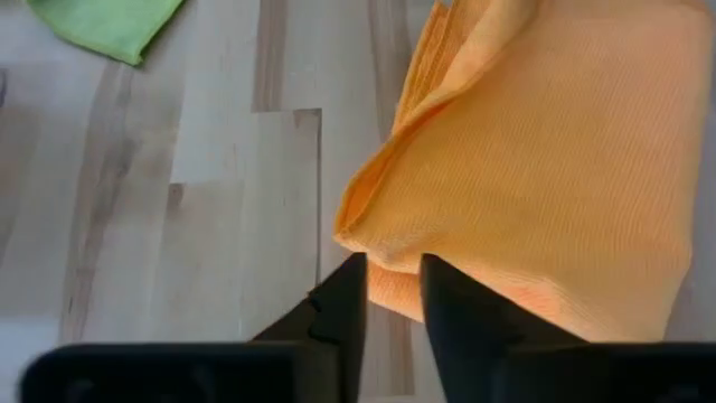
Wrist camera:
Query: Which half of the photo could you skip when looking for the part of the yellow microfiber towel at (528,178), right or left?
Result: left
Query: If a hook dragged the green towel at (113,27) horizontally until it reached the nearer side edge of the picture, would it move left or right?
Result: left
